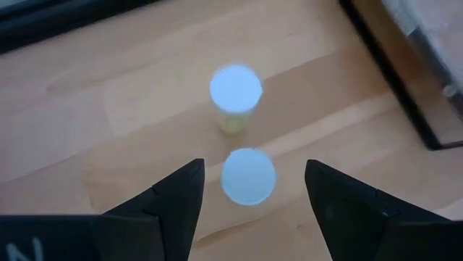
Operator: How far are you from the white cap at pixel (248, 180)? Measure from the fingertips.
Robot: 0.005 m.
